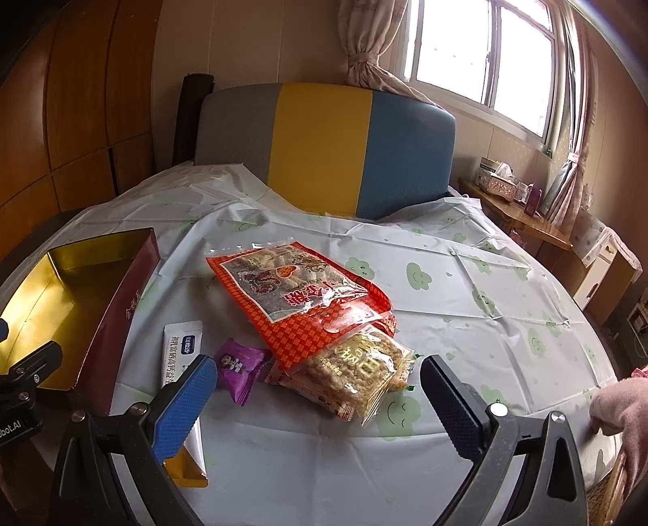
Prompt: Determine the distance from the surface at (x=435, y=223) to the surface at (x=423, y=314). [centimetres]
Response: I get 61.5 centimetres.

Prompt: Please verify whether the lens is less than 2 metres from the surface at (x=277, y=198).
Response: Yes

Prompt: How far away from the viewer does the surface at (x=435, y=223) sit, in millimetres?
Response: Around 796 millimetres.

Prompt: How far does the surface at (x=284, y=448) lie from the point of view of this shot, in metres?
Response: Roughly 0.164 metres.

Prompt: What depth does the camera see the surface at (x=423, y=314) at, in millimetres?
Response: 310 millimetres or so.

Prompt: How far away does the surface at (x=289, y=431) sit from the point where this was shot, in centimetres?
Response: The depth is 17.7 centimetres.

